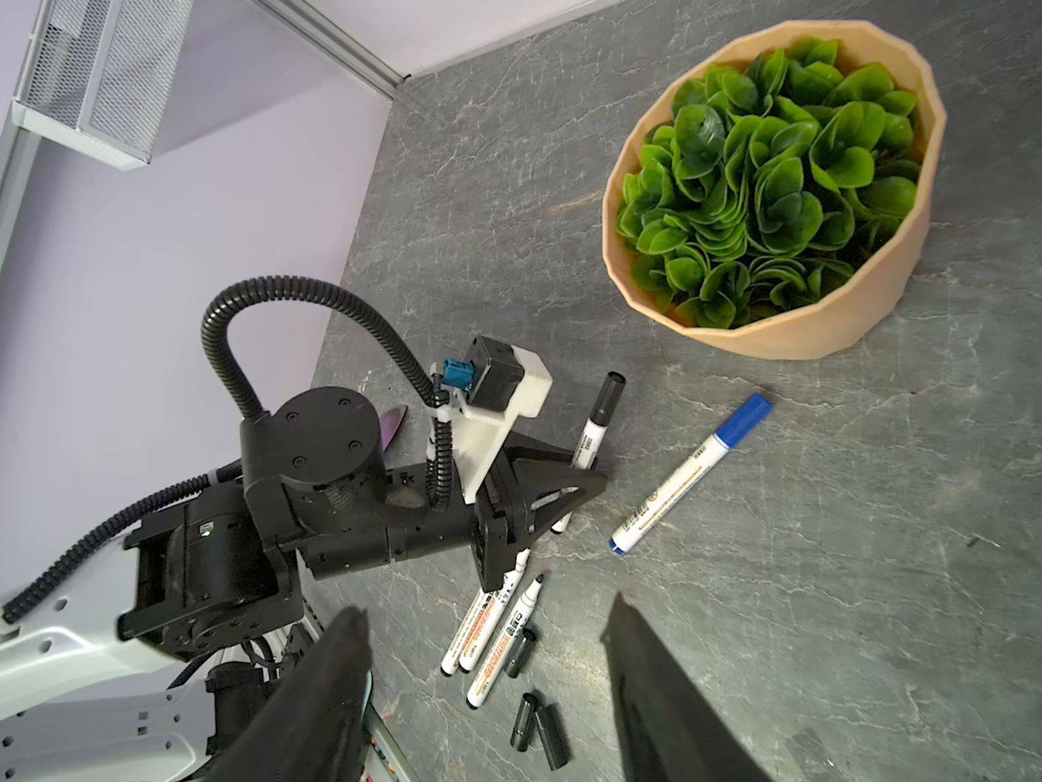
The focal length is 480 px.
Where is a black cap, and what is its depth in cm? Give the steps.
Pixel: (613, 387)
Edge pixels: (597, 424), (618, 373)
Apparent size = sqrt((618 - 597)**2 + (424 - 373)**2) = 55 px
Actual size ~ 3.6 cm
Distance from the camera = focal length * actual size / apparent size = 480 * 3.6 / 55 = 31.4 cm
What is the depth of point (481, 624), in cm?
40.1
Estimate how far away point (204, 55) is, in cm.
62.0
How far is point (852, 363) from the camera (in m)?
0.269
